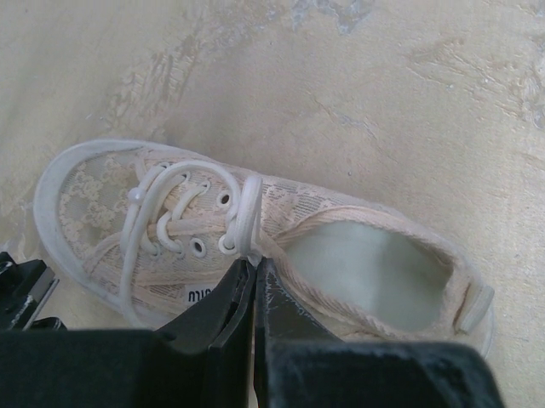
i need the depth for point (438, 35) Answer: 231 millimeters
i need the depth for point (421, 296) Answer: 172 millimeters
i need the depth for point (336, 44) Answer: 248 millimeters
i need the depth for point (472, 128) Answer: 207 millimeters
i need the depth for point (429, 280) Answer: 171 millimeters
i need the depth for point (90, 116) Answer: 283 millimeters
